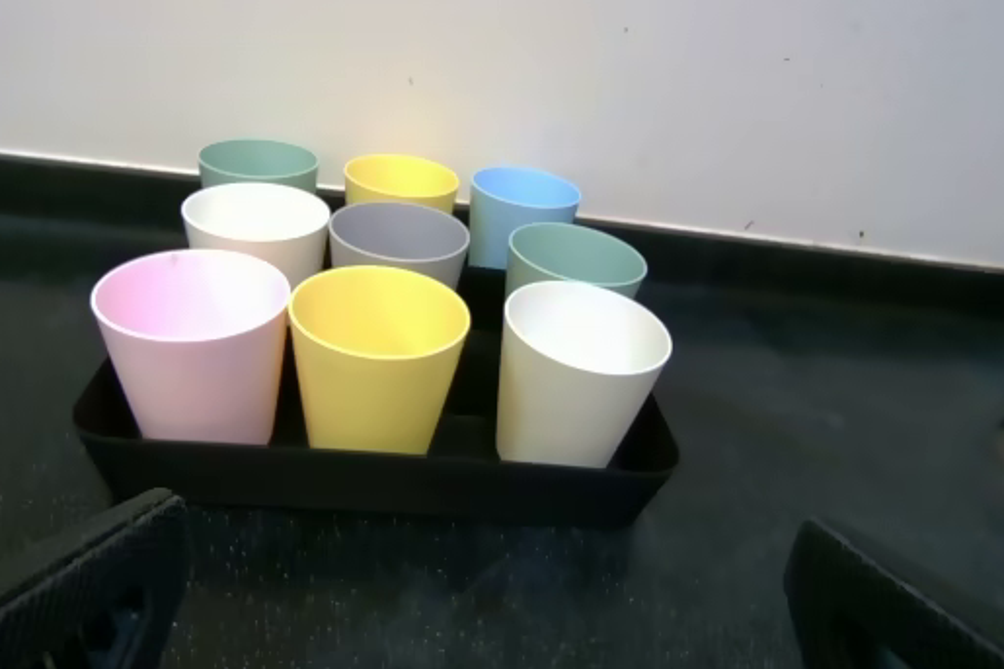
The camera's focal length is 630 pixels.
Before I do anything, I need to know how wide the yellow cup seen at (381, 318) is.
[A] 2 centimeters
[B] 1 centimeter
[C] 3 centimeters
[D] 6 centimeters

D

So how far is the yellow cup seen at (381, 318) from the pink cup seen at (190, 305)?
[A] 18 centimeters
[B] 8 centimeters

B

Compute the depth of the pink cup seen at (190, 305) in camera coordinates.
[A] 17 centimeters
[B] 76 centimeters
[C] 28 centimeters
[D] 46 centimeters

C

